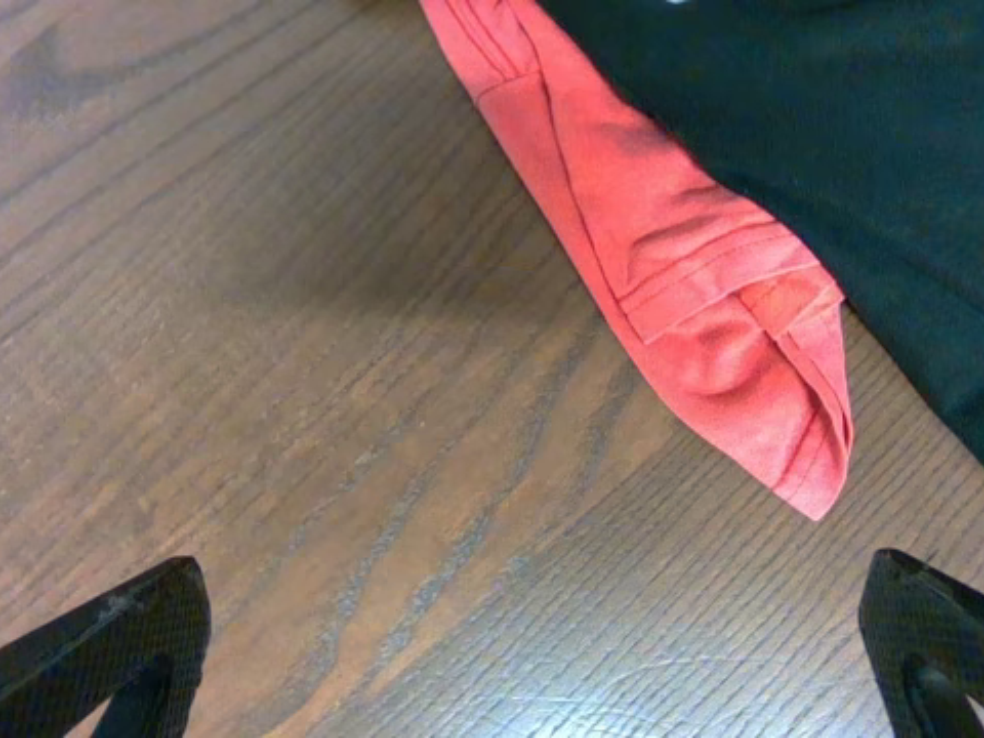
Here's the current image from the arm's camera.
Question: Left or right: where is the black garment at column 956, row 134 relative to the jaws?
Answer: right

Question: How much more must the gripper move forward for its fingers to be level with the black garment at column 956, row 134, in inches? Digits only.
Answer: 6.6

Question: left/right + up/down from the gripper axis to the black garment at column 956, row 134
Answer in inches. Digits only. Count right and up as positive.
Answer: (5.7, 2.0)

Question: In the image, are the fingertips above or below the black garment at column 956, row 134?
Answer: below

